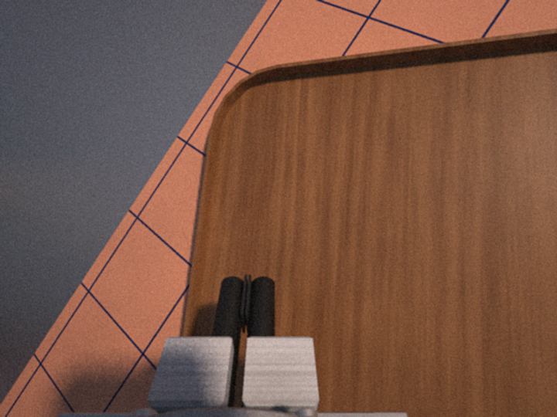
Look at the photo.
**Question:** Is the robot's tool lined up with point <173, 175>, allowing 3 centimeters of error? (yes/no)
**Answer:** no

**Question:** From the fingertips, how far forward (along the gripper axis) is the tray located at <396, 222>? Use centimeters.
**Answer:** 2.6 centimeters

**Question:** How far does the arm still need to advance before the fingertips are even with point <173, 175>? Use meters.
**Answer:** 0.079 meters

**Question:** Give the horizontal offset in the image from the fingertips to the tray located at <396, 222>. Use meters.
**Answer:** 0.064 meters right

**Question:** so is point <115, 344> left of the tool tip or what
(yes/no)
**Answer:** yes

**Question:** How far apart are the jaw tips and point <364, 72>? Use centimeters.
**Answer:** 11.8 centimeters

